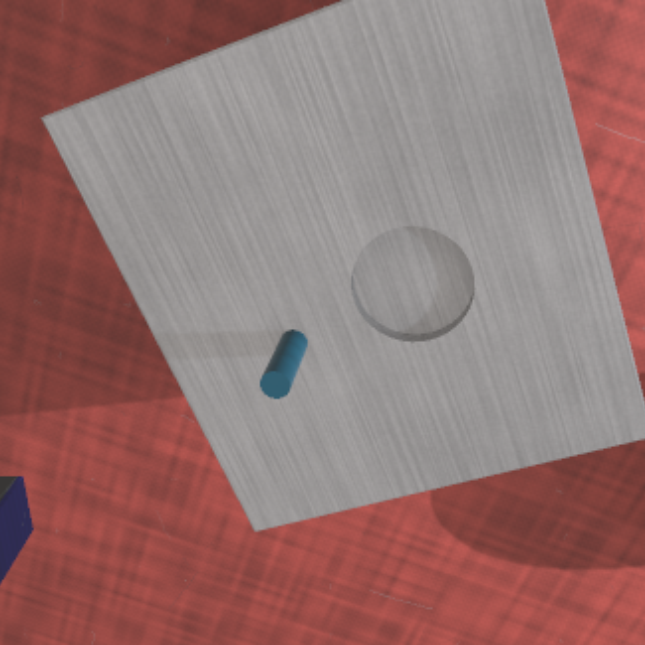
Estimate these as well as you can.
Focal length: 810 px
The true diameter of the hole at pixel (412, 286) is 2.4 cm.
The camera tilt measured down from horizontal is 64°.
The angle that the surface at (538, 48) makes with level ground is 0°.
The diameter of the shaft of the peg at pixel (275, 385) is 0.6 cm.
